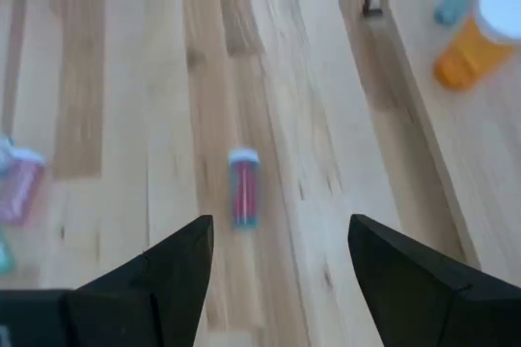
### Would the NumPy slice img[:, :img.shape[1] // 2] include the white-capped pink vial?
yes

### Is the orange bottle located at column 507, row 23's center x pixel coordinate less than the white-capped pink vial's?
no

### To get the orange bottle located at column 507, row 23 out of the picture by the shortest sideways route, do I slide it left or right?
right

